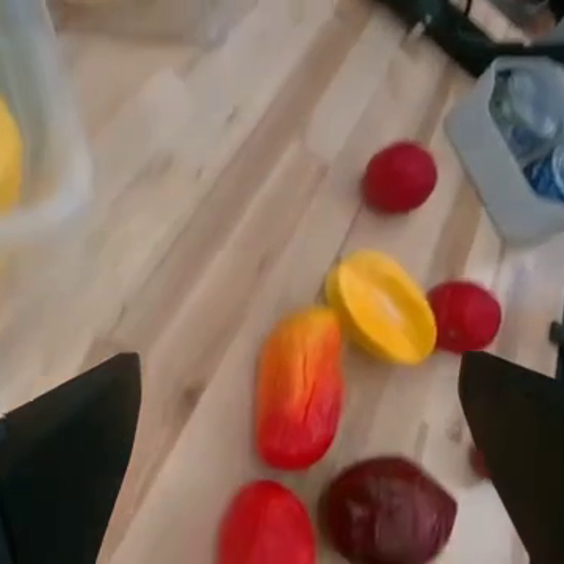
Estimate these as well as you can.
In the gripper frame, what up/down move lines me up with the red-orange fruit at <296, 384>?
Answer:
The up/down offset of the red-orange fruit at <296, 384> from the tool axis, in the gripper's frame, is 121 millimeters down.
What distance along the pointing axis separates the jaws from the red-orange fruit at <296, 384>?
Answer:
The approach-axis offset between the TCP and the red-orange fruit at <296, 384> is 198 millimeters.
